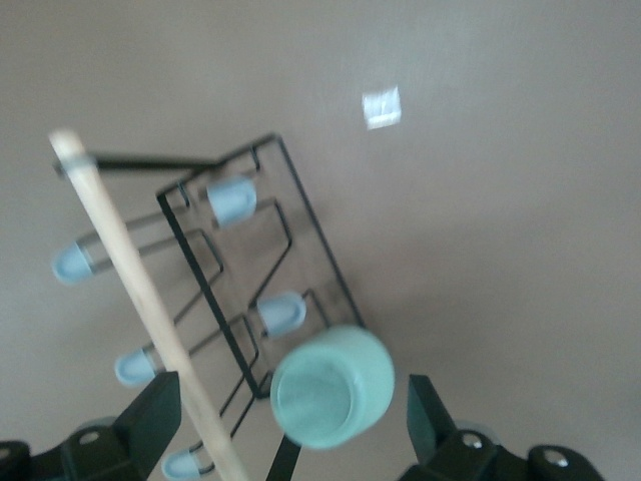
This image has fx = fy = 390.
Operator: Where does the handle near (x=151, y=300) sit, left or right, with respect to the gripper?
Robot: left
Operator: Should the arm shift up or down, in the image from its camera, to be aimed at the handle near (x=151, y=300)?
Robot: up
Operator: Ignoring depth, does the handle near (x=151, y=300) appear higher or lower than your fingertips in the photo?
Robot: higher
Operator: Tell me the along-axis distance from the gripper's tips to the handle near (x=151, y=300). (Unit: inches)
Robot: 1.1 inches
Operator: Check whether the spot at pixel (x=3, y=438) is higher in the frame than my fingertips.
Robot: no
